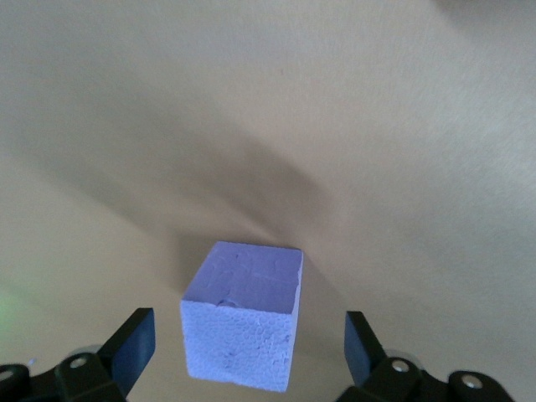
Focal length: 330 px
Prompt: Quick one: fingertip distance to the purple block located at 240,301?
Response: 14 millimetres

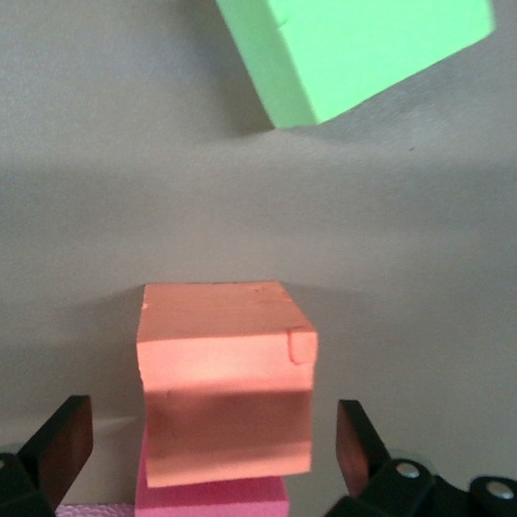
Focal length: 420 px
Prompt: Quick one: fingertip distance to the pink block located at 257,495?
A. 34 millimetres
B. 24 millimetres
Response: A.

